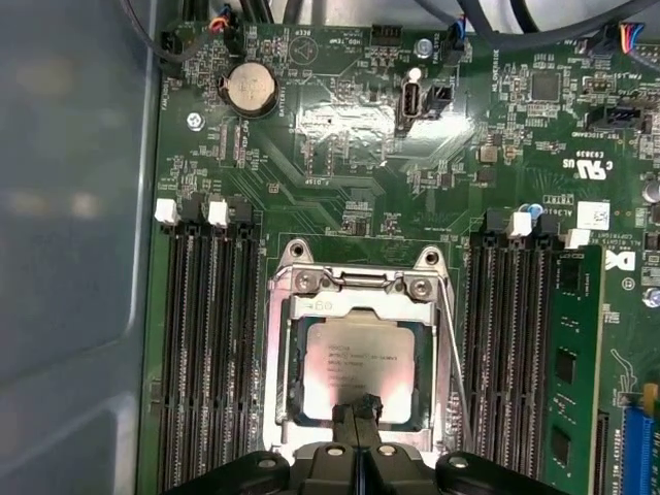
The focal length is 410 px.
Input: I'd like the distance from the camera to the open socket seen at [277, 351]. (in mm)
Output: Depth: 169 mm.
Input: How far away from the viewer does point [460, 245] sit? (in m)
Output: Looks like 0.171 m.
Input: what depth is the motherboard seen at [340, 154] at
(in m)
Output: Its depth is about 0.173 m.
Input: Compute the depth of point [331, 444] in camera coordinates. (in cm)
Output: Roughly 11.2 cm.
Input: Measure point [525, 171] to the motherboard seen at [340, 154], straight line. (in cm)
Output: About 7.8 cm apart.
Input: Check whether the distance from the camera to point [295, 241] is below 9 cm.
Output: no
